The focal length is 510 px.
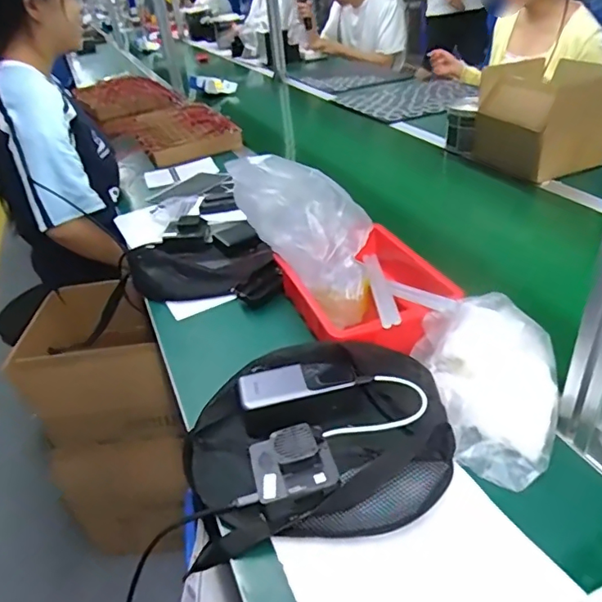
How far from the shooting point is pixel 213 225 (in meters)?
0.980

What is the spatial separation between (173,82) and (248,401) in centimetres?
194.0

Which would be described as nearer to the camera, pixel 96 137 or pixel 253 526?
pixel 253 526

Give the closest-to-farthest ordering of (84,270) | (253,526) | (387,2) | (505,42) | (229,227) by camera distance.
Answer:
(253,526) → (229,227) → (84,270) → (505,42) → (387,2)

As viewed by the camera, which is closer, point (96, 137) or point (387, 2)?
point (96, 137)

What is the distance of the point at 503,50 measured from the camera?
1.756 m

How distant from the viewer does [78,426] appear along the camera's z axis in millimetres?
1125

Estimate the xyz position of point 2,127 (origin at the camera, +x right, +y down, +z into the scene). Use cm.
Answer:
(-58.7, -34.2, 101.2)

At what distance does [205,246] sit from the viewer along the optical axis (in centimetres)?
95.0

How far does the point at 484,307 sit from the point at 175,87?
6.426 feet

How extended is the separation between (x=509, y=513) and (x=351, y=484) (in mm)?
145

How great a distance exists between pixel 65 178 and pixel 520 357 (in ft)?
3.000

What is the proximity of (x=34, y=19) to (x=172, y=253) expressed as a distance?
0.573 m

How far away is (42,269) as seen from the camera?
1351 mm

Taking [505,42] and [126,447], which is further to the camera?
[505,42]

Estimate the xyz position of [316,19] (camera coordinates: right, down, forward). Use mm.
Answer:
(77, -1361, 2484)

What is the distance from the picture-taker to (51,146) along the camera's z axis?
40.26 inches

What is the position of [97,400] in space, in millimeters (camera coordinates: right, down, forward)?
(-425, 208, 1074)

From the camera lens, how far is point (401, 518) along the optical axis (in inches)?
18.62

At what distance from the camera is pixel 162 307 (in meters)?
0.832

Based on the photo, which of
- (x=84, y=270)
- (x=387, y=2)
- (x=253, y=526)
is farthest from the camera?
(x=387, y=2)

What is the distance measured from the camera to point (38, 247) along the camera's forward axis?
128.8 cm

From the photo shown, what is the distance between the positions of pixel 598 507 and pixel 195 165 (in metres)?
1.199
